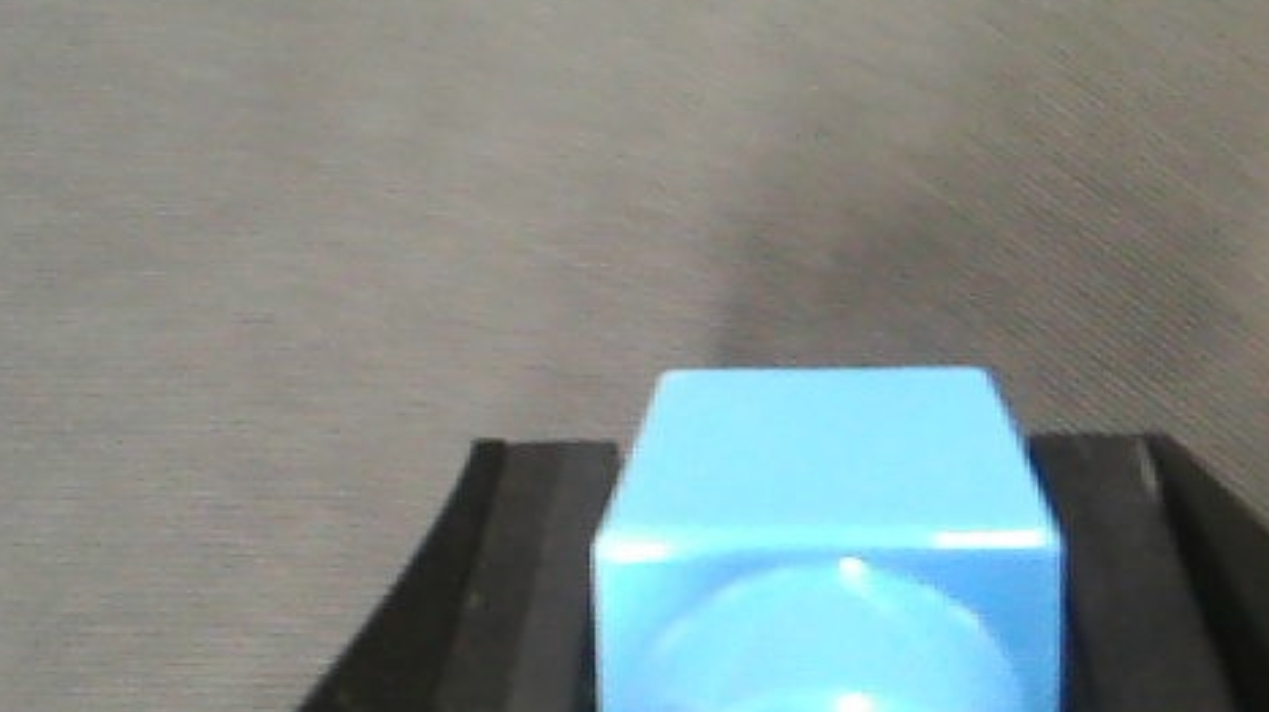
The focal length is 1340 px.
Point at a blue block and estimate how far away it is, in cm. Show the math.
Location: (832, 558)
Edge pixels: (596, 619), (1061, 619)
Size in pixels = 1061 - 596 = 465 px
True size ≈ 3.0 cm
Depth = focal length * true size / size in pixels = 1340 * 3.0 / 465 = 8.6 cm
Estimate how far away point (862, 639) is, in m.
0.081
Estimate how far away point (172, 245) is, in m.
0.240
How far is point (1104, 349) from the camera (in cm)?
23.0
